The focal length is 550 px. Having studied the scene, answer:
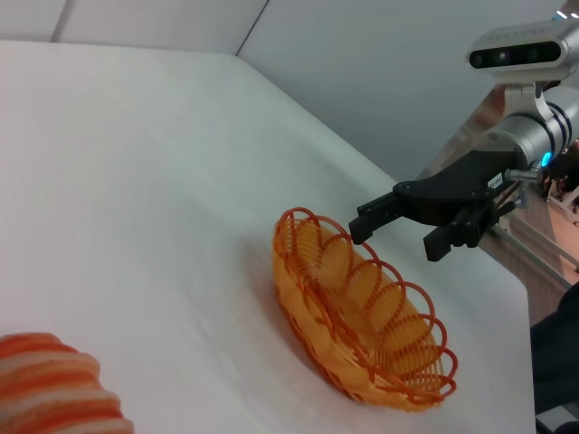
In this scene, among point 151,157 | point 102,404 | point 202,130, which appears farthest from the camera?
point 202,130

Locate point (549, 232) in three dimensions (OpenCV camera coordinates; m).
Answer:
(1.968, 0.099, 4.117)

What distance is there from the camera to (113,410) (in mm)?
226

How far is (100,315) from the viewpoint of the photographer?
12.08 inches

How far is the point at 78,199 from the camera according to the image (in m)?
0.37

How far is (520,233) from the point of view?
3.87 meters

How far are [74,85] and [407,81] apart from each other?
1.730 ft

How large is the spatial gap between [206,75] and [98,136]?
30.8cm

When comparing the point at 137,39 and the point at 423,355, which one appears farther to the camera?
the point at 137,39

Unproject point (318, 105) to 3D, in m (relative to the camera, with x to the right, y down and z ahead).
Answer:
(0.058, -0.187, 0.902)

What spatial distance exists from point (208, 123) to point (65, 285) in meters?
0.33

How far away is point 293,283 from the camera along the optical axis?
14.80 inches

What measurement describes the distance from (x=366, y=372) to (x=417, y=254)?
0.34 metres

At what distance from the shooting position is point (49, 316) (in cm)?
28.7

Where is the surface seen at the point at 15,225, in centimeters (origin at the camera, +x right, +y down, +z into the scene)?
(-15.5, 0.4, 32.3)

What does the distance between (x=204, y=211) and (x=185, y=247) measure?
0.06 meters

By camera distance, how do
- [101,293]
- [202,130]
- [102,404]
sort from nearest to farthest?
[102,404] < [101,293] < [202,130]

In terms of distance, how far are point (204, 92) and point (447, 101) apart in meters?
0.39

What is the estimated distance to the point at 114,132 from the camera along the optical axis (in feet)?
1.55

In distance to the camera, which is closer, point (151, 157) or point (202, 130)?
point (151, 157)

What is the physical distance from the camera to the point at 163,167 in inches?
18.65

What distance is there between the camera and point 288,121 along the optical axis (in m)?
0.78

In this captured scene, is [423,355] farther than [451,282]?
No
